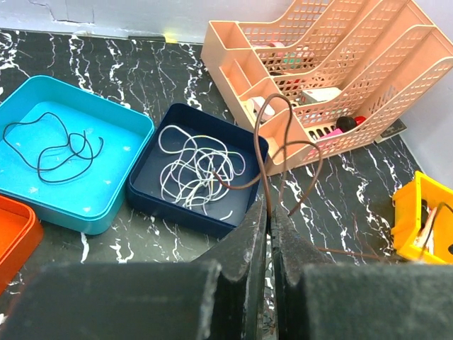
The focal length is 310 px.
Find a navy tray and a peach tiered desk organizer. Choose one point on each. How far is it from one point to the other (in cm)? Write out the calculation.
Navy tray: at (184, 216), depth ≈ 44.4 cm
Peach tiered desk organizer: at (403, 57), depth ≈ 62.0 cm
Offset across the image ≈ 49.4 cm
Depth offset = 62.0 - 44.4 = 17.6 cm
Straight-line distance = sqrt(offset across the image^2 + depth offset^2) = sqrt(49.4^2 + 17.6^2) = 52.4 cm
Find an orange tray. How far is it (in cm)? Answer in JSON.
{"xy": [0, 234], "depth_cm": 37.4}
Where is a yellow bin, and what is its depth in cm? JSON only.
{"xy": [410, 213], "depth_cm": 60.4}
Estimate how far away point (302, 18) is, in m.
0.72
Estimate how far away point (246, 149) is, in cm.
58.3
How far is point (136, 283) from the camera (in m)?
0.03
